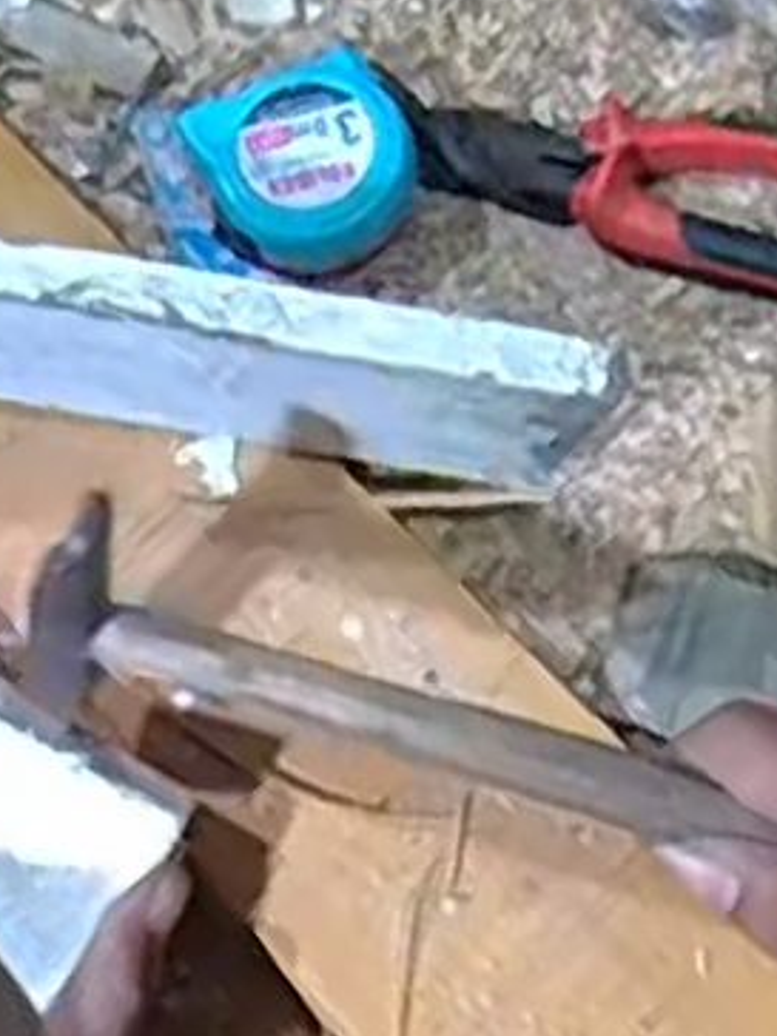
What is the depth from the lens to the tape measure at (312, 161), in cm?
51.5
